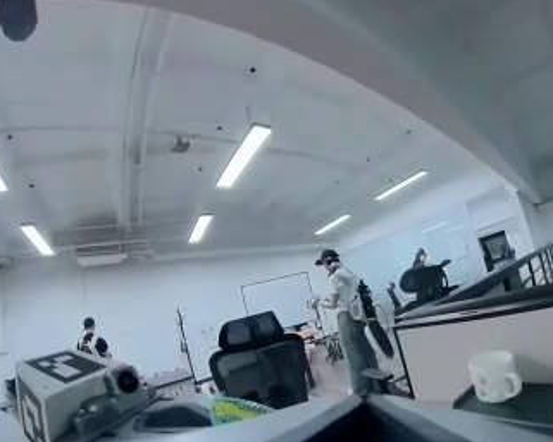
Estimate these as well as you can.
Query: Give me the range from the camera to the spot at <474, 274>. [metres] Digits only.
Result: 3.81
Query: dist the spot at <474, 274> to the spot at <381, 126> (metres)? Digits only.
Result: 3.25
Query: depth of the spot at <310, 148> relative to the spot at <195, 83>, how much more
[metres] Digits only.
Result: 1.51
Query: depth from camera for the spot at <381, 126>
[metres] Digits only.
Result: 3.96
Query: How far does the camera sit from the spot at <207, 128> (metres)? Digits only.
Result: 3.61
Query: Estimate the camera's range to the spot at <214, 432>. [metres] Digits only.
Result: 0.06
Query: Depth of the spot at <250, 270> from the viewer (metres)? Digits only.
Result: 6.16
